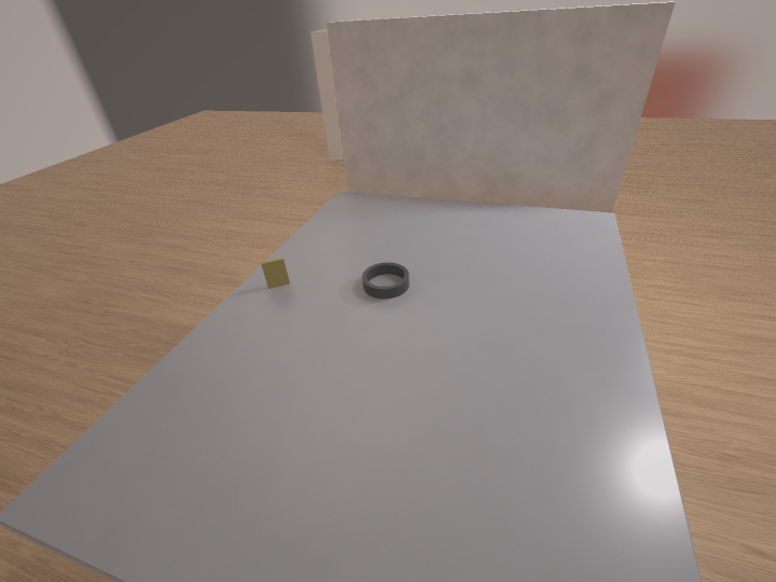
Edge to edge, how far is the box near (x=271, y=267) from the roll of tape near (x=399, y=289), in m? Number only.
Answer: 0.155
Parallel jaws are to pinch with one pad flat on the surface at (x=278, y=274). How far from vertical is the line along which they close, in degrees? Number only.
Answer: 90
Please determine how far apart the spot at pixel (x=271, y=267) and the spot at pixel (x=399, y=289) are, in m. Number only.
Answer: 0.260
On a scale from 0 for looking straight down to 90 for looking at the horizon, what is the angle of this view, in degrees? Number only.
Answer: 53
